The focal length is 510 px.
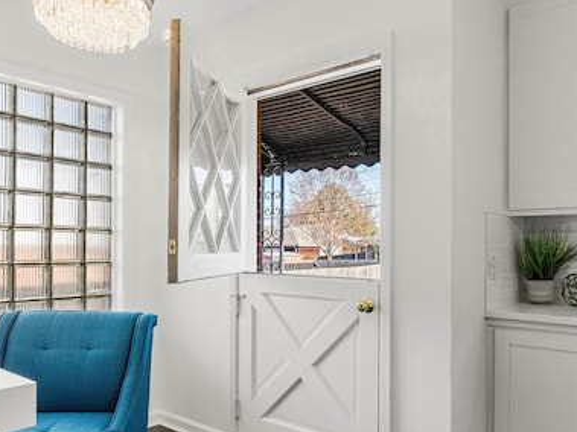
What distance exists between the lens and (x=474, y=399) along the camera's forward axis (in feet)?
7.62

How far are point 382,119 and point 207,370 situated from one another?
6.23 feet

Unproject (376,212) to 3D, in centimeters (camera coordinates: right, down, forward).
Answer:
(48, -2, 274)

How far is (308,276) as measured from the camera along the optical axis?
2.77 metres

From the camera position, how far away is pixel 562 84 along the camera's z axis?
2.54m

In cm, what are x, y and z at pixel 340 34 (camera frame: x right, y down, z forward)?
(27, -92, 264)

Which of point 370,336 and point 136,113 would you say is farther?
point 136,113

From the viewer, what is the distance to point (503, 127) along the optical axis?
2.69 m

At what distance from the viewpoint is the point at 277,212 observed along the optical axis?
320 cm

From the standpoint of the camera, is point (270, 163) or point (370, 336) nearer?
point (370, 336)

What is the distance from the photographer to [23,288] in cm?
295

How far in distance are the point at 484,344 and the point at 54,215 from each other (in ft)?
8.42

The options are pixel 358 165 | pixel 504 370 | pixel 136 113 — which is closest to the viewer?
pixel 504 370

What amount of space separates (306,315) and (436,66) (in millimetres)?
1403

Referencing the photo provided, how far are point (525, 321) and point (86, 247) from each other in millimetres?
2602

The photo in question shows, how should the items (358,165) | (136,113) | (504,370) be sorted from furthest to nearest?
(136,113) → (358,165) → (504,370)

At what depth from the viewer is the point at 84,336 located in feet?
7.97

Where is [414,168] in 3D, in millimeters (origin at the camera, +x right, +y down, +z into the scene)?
(585, -217, 2338)

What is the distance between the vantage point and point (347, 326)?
2.53m

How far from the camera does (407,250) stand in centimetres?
234

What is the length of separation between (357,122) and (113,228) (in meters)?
1.74

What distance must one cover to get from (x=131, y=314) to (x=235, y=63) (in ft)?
5.31

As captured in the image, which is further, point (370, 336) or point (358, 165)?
point (358, 165)
